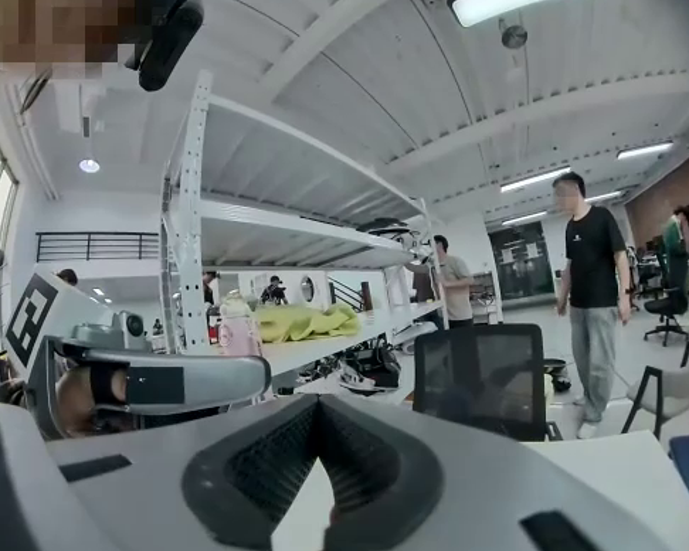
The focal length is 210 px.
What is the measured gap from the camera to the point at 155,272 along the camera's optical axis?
15.051 feet

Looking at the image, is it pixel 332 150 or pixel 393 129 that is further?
pixel 393 129

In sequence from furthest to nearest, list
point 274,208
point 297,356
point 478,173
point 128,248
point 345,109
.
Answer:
point 128,248 → point 478,173 → point 345,109 → point 274,208 → point 297,356

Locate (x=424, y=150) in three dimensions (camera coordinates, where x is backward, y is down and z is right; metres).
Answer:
(-2.480, -1.577, 1.037)

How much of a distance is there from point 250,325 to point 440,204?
4.772 meters

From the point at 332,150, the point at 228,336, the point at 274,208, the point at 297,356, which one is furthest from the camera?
the point at 274,208

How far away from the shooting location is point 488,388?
63.8 cm

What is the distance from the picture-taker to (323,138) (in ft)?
7.029

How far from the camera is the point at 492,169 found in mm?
3064

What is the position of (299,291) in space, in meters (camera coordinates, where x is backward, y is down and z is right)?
(-4.467, 0.330, -0.951)

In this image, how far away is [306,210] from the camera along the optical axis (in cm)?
155.6

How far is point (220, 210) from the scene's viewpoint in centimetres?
48.2

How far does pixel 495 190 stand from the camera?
3.736 m

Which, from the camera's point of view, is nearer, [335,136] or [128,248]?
[335,136]

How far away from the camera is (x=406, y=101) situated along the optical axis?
5.814 feet

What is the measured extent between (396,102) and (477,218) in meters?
3.953

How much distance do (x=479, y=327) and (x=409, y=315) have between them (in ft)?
1.560

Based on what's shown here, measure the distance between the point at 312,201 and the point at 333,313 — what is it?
3.069 ft

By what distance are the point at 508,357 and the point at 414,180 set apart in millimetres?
3296

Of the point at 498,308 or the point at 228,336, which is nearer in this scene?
the point at 228,336

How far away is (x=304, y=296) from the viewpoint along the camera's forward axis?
4.449 metres

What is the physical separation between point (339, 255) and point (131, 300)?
6.414 meters

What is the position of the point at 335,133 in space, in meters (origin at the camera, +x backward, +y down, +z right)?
(-2.117, -1.550, -0.068)
